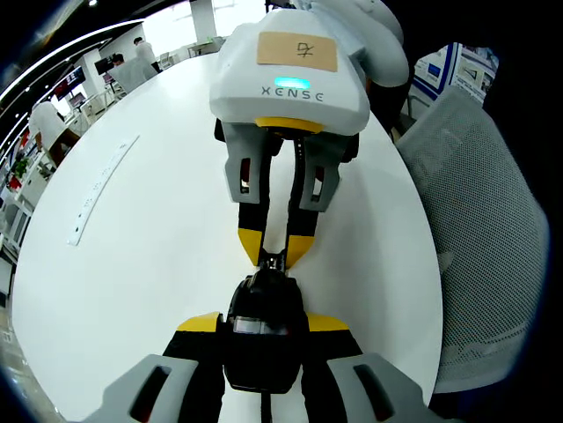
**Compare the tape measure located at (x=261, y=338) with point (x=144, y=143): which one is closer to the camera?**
the tape measure located at (x=261, y=338)

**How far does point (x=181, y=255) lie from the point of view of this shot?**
19.5 cm

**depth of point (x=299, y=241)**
16.1 cm

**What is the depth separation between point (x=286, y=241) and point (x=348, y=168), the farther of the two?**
7.6 cm

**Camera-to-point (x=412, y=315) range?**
14.1 cm

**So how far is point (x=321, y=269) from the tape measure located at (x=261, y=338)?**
11.5 cm

